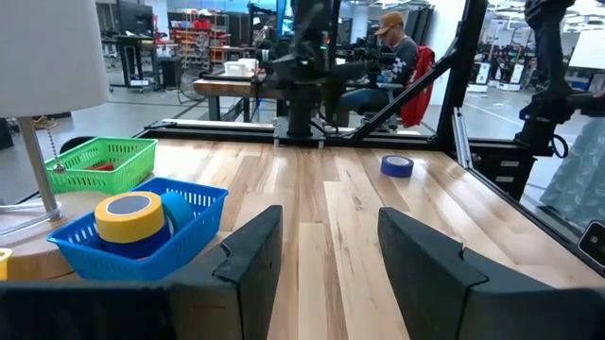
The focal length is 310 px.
[request] how far the blue basket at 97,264 from gripper fingers
Report lengths in centimeters.
[reply] 28.3 cm.
[request] So is the yellow tape roll at 129,212 left of the fingers, or right of them?
[reply] Left.
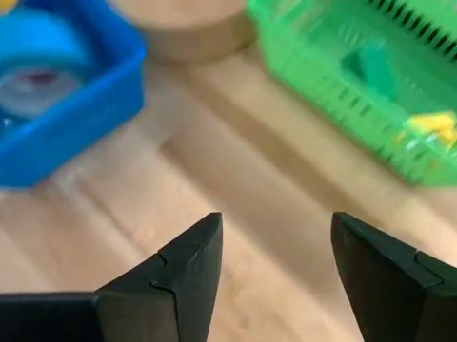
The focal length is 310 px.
[request] how far the blue basket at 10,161 from gripper fingers
Report lengths in centimeters.
[reply] 12.9 cm.
